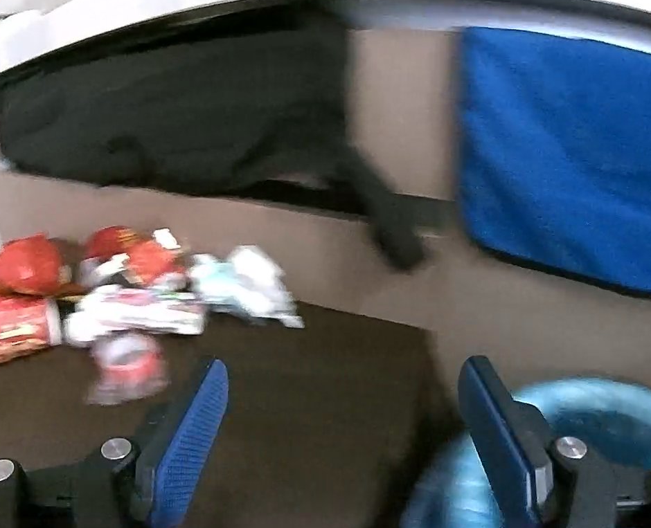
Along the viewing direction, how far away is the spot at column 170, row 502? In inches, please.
About 2.7 in from the camera.
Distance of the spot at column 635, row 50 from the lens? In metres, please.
0.197 m or so.
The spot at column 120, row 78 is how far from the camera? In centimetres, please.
Estimated at 38.9 cm.
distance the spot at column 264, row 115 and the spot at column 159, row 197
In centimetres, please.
Estimated: 18.5 cm.
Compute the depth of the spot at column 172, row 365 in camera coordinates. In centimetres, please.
Depth: 33.6 cm.
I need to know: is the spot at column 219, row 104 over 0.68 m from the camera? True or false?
False.
